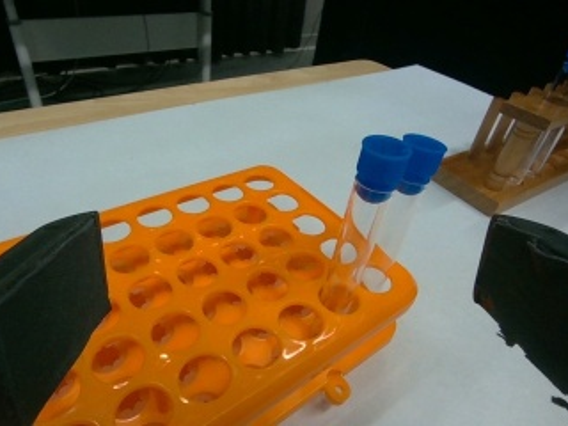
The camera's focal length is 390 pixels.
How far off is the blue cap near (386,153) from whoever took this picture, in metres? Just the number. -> 0.127
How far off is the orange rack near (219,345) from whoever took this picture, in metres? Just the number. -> 0.146
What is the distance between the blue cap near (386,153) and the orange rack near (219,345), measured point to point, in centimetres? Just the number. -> 9.2
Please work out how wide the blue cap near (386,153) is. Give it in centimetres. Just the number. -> 1.5
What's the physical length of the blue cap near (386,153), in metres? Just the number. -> 0.023
